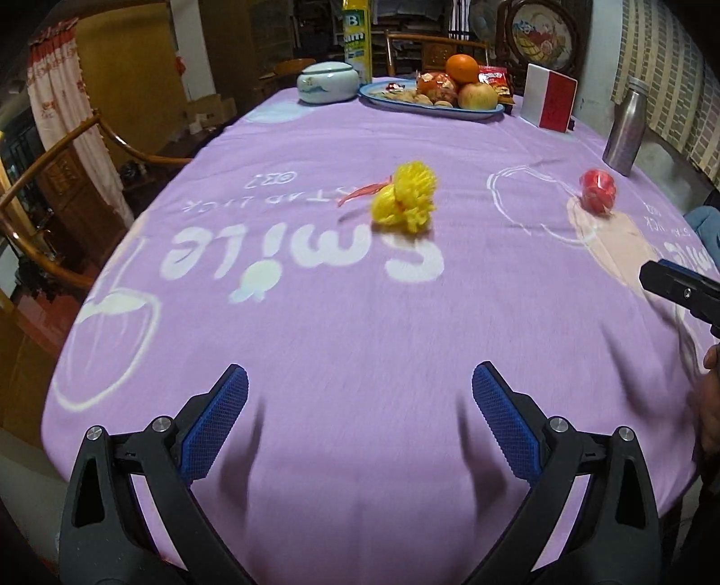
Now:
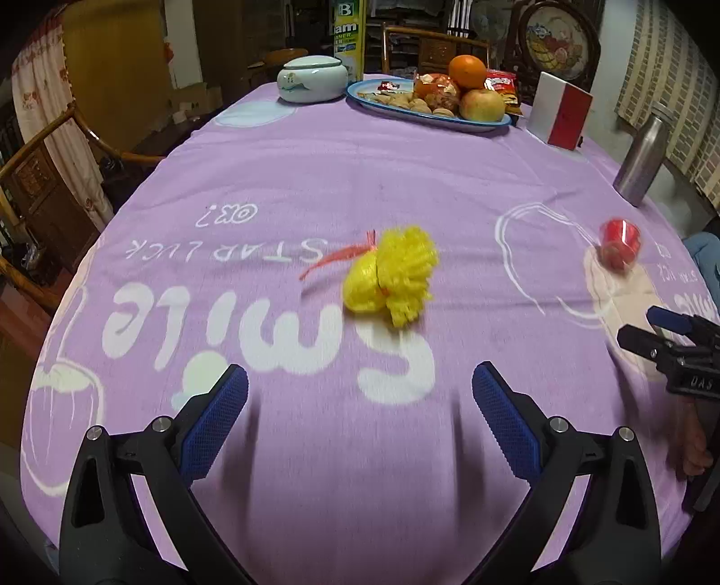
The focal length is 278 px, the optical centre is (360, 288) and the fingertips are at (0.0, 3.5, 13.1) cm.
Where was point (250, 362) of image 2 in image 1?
[300, 262]
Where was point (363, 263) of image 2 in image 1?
[384, 190]
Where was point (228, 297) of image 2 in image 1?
[279, 226]
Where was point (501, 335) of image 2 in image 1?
[494, 245]
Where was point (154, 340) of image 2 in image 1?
[214, 260]
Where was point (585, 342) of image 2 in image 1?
[571, 257]
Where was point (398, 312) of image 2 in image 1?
[411, 217]
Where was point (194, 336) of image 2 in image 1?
[251, 252]
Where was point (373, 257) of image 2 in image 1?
[391, 185]
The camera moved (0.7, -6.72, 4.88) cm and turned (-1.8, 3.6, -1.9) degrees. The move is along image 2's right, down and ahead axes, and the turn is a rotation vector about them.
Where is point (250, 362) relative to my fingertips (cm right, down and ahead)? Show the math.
Match in image 1: (300, 262)
Lens distortion: small
Corrected for the turn = (300, 262) rotated by (1.8, -3.6, 1.9) degrees = (282, 250)
Disparity in y = 250 - 362 = -112 px
Pixels from centre = 250 - 288 = -38 px
Depth = (focal length * move down - pixels from centre * move ahead) / disparity = (278 * (-6.72) - (-38) * 4.88) / (-112) = (-1868.16 - (-185.44)) / (-112) = -1682.72 / (-112) = 15.0 cm
Right of the camera ≈ -6.5 cm
Down from the camera ≈ 4.4 cm
From the fingertips = (right, down, depth) - fingertips = (-6.5, 4.4, 15.0) - (0.0, 3.5, 13.1) = (-6.5, 0.9, 1.9) cm
If I closed now, would that point be between the fingertips? no
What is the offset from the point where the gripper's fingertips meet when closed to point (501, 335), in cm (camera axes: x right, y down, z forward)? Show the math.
Match in image 1: (494, 245)
Lens distortion: too large to triangulate
Estimated depth ≈ 15.5 cm
Right of the camera ≈ 8.7 cm
Down from the camera ≈ 3.0 cm
From the fingertips = (right, down, depth) - fingertips = (8.7, 3.0, 15.5) - (0.0, 3.5, 13.1) = (8.7, -0.5, 2.4) cm
If I closed now, would that point be between the fingertips? no
